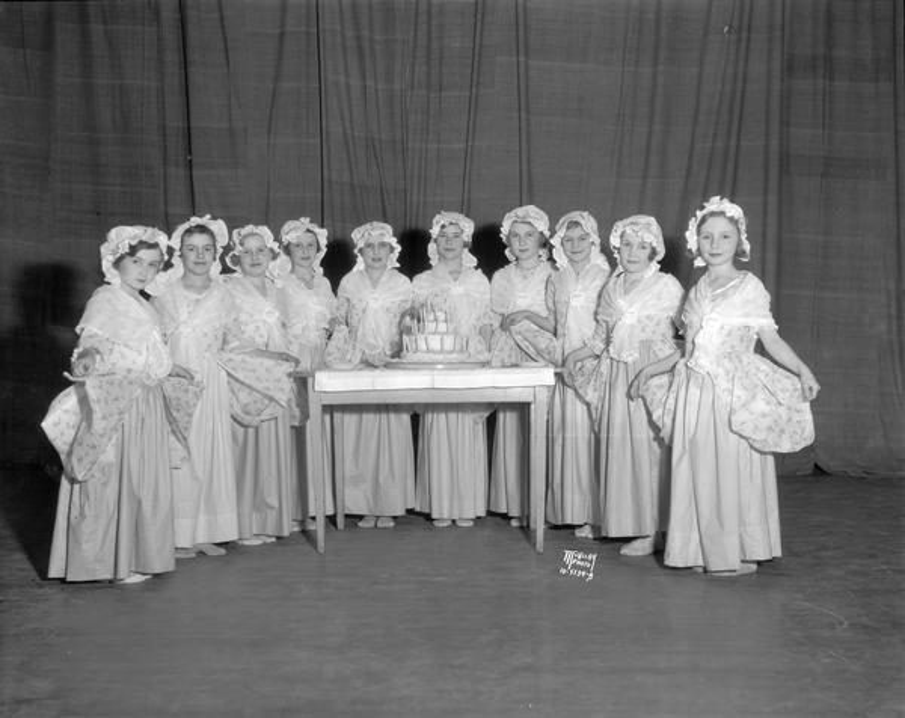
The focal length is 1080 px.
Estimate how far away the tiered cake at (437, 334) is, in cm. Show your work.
Edge pixels: (401, 340), (466, 340)
Actual span ~ 30.2 cm
Apparent span = 466 - 401 = 65 px
Depth = focal length * actual span / apparent span = 1080 * 30.2 / 65 = 501.8 cm
